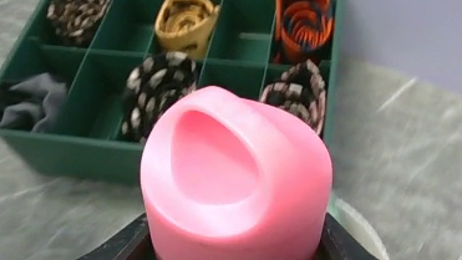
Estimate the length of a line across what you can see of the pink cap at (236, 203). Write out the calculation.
True size: about 4.2 cm
Edges: (141, 172), (321, 232)
Apparent size = sqrt((321 - 141)^2 + (232 - 172)^2) = 190 px
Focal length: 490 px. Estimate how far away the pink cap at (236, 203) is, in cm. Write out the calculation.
Depth = focal length * true size / apparent size = 490 * 4.2 / 190 = 10.8 cm
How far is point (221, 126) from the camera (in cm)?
10.6
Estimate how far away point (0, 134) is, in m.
0.412
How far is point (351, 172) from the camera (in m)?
0.474
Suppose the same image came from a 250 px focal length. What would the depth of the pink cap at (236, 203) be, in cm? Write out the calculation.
Depth = focal length * true size / apparent size = 250 * 4.2 / 190 = 5.5 cm
